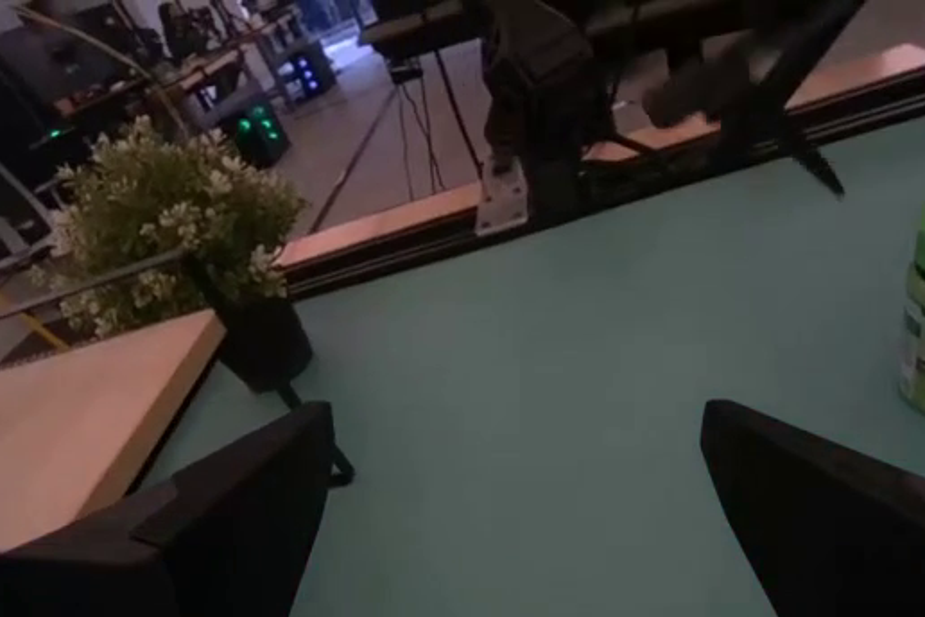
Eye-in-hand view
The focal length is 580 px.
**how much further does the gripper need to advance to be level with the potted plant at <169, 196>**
approx. 29 centimetres

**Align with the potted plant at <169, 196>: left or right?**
left

